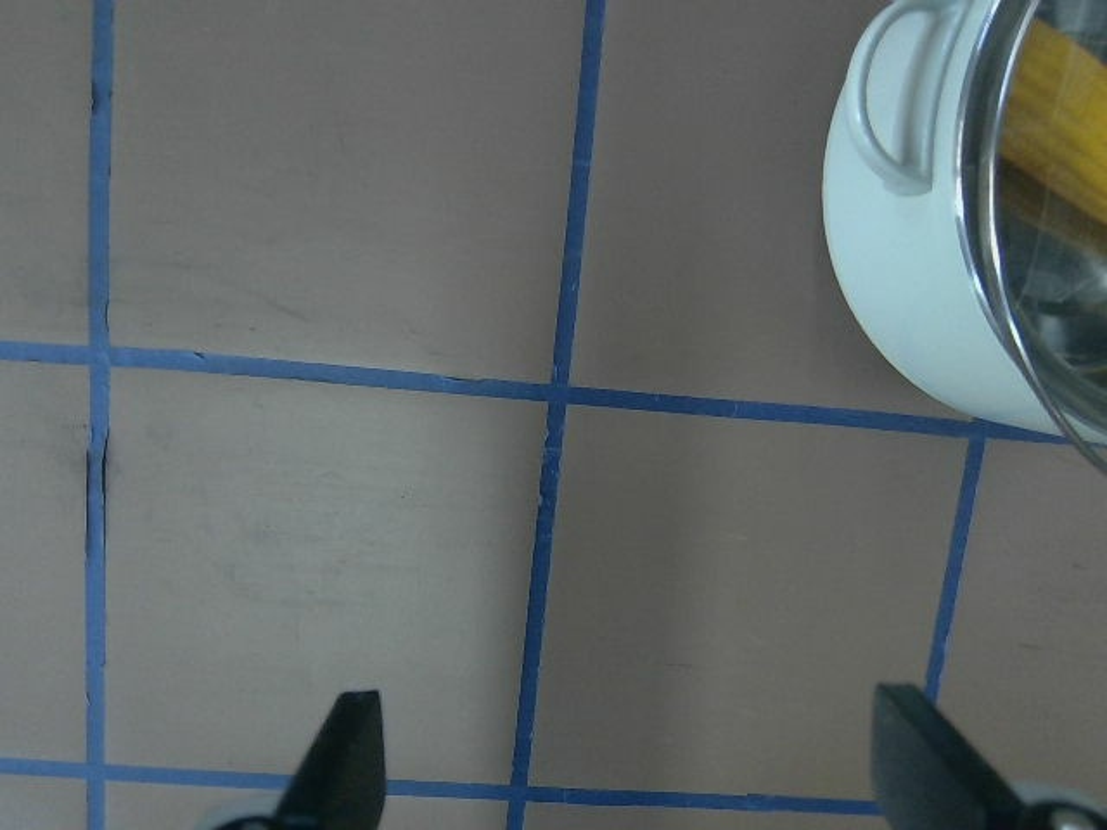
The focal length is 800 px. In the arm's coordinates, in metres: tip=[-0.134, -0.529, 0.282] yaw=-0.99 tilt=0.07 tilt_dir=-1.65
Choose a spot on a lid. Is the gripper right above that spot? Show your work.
Lid: pixel (1035, 95)
Going straight down, the gripper lands at: (551, 446)
Gap right in the picture ~ 0.201 m
Gap up in the picture ~ 0.164 m
Picture right, in the arm's axes = (cos(yaw), sin(yaw)) = (cos(-0.99), sin(-0.99)) = (0.549, -0.836)
Picture up, in the arm's axes = (-sin(yaw), cos(yaw)) = (0.836, 0.549)
Move = gap right * picture right + gap up * picture up = 0.201 * (0.549, -0.836) + 0.164 * (0.836, 0.549) = (0.247, -0.078) m
Goal = tip + move = (-0.134, -0.529) + (0.247, -0.078) = (0.113, -0.607) m
Distance to move = sqrt(0.247**2 + (-0.078)**2) = 0.259 m
Lined up (within 0.02 m)? 0.259 >= 0.02, so no
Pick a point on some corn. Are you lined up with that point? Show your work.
Corn: pixel (1055, 125)
Going straight down, the gripper lands at: (551, 446)
Gap right in the picture ~ 0.212 m
Gap up in the picture ~ 0.152 m
Picture right, in the arm's axes = (cos(yaw), sin(yaw)) = (cos(-0.99), sin(-0.99)) = (0.549, -0.836)
Picture up, in the arm's axes = (-sin(yaw), cos(yaw)) = (0.836, 0.549)
Move = gap right * picture right + gap up * picture up = 0.212 * (0.549, -0.836) + 0.152 * (0.836, 0.549) = (0.243, -0.094) m
Goal = tip + move = (-0.134, -0.529) + (0.243, -0.094) = (0.109, -0.623) m
Distance to move = sqrt(0.243**2 + (-0.094)**2) = 0.261 m
Lined up (within 0.02 m)? 0.261 >= 0.02, so no
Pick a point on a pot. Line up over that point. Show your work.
Pot: pixel (971, 272)
Going straight down, the gripper lands at: (551, 446)
Gap right in the picture ~ 0.146 m
Gap up in the picture ~ 0.089 m
Picture right, in the arm's axes = (cos(yaw), sin(yaw)) = (cos(-0.99), sin(-0.99)) = (0.549, -0.836)
Picture up, in the arm's axes = (-sin(yaw), cos(yaw)) = (0.836, 0.549)
Move = gap right * picture right + gap up * picture up = 0.146 * (0.549, -0.836) + 0.089 * (0.836, 0.549) = (0.155, -0.073) m
Goal = tip + move = (-0.134, -0.529) + (0.155, -0.073) = (0.021, -0.602) m
Distance to move = sqrt(0.155**2 + (-0.073)**2) = 0.171 m
Lined up before moving (within 0.02 m)? 0.171 >= 0.02, so no
